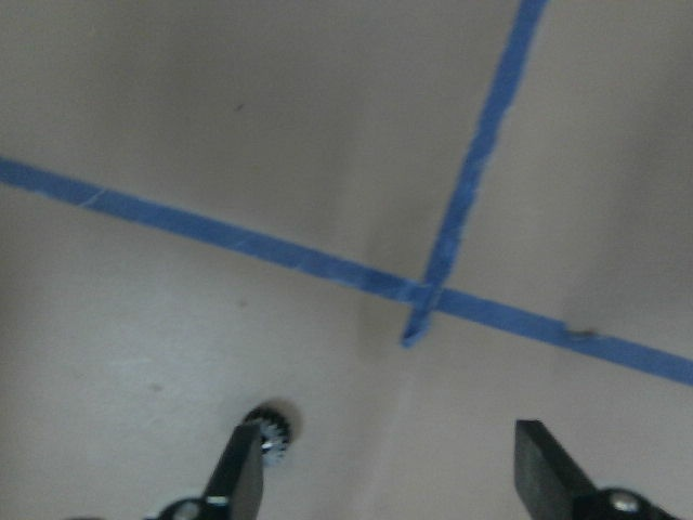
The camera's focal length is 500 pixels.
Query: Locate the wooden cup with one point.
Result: can't see any wooden cup
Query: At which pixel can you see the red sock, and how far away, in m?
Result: not in view
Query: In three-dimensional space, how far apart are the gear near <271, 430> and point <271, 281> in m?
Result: 0.062 meters
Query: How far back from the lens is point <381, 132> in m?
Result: 0.190 meters
